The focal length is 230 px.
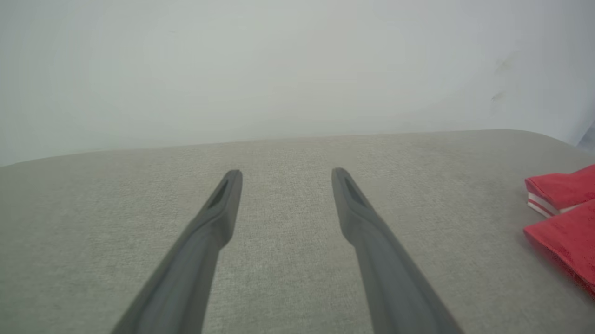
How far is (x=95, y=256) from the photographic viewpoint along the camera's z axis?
185mm

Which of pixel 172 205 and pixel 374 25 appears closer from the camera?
pixel 172 205

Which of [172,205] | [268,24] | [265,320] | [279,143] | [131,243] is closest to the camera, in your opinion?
[265,320]

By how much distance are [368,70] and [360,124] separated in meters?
0.138

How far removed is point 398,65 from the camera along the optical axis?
0.548m

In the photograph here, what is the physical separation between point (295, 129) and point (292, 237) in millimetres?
415

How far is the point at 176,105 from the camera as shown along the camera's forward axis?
52.2 cm

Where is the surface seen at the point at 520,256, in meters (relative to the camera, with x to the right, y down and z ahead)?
(0.206, 0.089, 0.198)

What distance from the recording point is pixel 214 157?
33.4cm

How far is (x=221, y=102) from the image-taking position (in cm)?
53.3

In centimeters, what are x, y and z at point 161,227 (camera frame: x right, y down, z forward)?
(-12.9, 6.5, 21.4)

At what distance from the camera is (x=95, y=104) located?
0.497 m

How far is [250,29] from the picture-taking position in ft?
1.519

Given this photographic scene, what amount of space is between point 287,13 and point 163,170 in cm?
38.5

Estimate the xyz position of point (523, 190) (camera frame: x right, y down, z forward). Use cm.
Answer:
(29.3, 4.0, 28.2)

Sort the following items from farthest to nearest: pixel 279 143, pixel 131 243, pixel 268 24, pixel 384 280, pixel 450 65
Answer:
1. pixel 450 65
2. pixel 268 24
3. pixel 279 143
4. pixel 131 243
5. pixel 384 280

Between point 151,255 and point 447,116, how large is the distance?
74.8cm

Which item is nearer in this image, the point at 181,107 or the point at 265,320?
the point at 265,320

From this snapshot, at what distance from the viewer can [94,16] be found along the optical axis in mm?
412

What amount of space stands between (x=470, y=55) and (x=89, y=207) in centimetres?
80.4

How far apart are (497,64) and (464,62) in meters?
0.109

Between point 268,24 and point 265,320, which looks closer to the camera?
point 265,320

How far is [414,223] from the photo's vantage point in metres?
0.227
